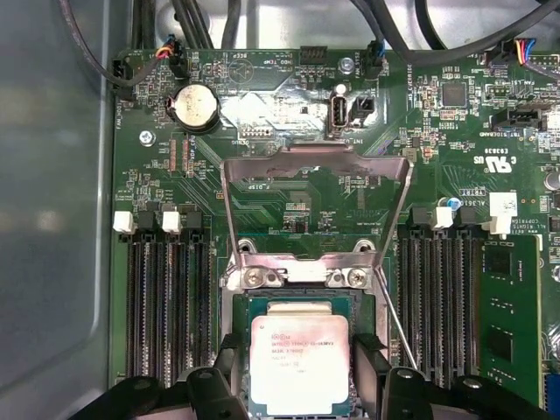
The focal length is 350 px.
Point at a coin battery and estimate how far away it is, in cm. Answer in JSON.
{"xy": [192, 107], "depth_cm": 15.9}
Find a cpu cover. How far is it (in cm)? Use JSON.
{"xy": [306, 270], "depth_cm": 15.8}
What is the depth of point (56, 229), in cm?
12.7
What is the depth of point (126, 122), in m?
0.164
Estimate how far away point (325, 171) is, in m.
0.161
